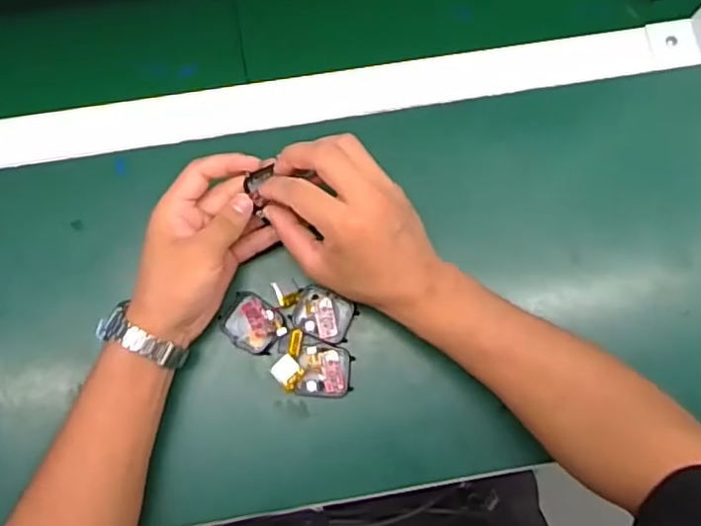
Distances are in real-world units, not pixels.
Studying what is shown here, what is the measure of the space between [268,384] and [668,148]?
371mm

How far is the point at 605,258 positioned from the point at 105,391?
389 millimetres

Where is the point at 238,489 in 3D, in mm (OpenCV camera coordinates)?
(-82, 167, 450)

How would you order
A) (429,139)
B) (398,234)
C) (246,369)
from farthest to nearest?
(429,139) > (246,369) > (398,234)

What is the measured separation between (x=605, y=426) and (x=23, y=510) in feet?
1.233

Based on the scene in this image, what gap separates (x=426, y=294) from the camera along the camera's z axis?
1.350 feet

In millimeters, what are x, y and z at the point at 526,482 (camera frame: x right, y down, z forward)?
(190, 236, 666)

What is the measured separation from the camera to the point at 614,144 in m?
0.510

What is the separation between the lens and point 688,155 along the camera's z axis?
502mm

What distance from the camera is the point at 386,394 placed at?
46.4 centimetres

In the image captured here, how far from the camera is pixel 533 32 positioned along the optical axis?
0.559m

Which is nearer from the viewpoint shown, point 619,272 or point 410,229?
point 410,229

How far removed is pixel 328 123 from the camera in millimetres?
510

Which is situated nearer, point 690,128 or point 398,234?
point 398,234

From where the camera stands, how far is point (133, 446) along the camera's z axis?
42.1cm

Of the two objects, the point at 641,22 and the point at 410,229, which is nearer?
the point at 410,229

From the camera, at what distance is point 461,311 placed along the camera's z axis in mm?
409

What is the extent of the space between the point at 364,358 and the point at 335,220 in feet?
0.446

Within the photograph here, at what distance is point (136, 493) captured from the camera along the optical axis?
43.0 cm

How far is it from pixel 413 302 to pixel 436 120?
0.605 feet

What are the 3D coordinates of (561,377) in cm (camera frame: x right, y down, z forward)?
(13.5, 7.3, 39.7)

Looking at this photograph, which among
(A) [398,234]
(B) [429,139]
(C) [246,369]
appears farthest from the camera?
(B) [429,139]

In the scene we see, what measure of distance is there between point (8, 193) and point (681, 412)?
0.520 meters
